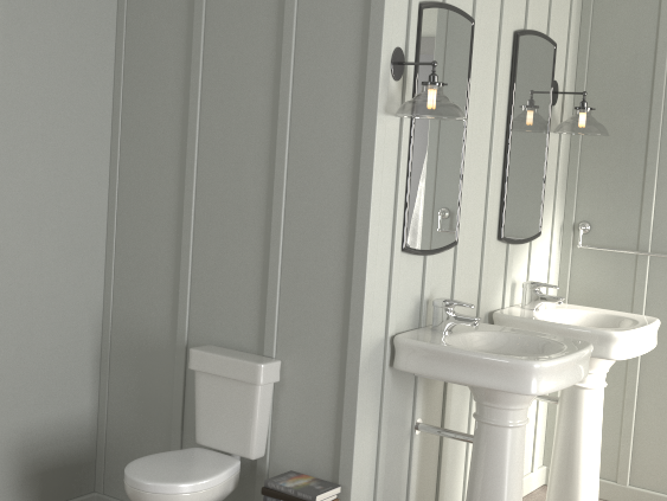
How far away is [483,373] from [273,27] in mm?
1354

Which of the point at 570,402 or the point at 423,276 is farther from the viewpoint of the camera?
the point at 570,402

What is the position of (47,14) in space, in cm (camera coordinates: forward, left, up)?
(366, 102, 84)

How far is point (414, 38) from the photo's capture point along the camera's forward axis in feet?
11.5

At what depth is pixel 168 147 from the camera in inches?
152

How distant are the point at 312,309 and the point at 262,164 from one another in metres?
0.54

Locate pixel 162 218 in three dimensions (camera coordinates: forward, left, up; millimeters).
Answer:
(3885, 639, 120)

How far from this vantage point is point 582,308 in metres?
4.58

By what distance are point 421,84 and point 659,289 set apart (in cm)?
175

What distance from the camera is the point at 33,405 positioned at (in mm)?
3821

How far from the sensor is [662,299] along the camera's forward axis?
468 cm

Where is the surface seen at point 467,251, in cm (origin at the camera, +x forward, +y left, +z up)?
(406, -51, 0)

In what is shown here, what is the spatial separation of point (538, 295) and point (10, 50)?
7.60ft

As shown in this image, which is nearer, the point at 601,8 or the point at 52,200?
the point at 52,200

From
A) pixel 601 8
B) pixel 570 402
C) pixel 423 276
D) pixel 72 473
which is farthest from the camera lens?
pixel 601 8

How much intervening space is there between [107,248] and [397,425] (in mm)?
1308

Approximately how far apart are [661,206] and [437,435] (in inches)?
63.4

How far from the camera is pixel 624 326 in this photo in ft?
14.5

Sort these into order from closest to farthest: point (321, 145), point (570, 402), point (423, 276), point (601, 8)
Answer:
point (321, 145)
point (423, 276)
point (570, 402)
point (601, 8)

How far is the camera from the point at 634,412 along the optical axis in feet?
15.7

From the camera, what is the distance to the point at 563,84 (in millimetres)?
4703

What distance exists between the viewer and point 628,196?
474cm

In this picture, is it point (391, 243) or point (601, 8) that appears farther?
point (601, 8)
